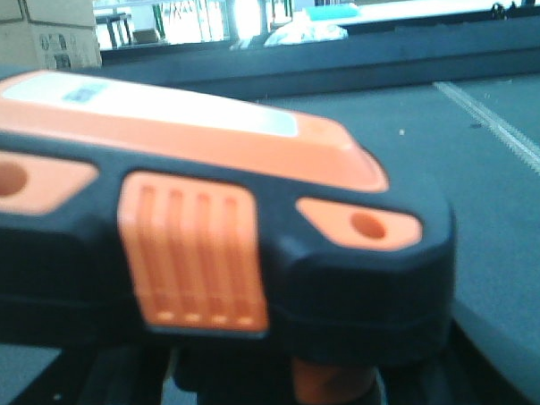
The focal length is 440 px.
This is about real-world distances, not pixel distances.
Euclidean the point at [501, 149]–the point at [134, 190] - 50.2cm
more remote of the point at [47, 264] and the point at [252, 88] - The point at [252, 88]
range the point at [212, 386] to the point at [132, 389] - 1.6cm
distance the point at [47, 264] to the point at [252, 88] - 72.4cm
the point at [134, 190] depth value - 6.3cm
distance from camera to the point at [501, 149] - 48.2cm
